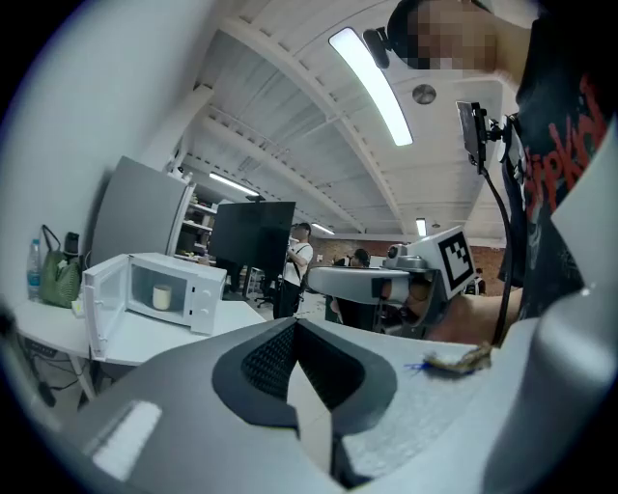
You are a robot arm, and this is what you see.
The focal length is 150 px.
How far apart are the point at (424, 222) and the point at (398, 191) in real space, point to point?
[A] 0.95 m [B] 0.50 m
[A]
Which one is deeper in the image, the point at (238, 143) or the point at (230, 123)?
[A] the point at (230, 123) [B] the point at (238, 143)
[B]
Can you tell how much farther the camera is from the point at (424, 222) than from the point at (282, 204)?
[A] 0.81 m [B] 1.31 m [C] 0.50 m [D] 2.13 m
[B]
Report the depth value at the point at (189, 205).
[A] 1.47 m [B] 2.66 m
[B]
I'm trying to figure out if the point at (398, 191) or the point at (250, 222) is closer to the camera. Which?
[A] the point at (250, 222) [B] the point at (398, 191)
[A]
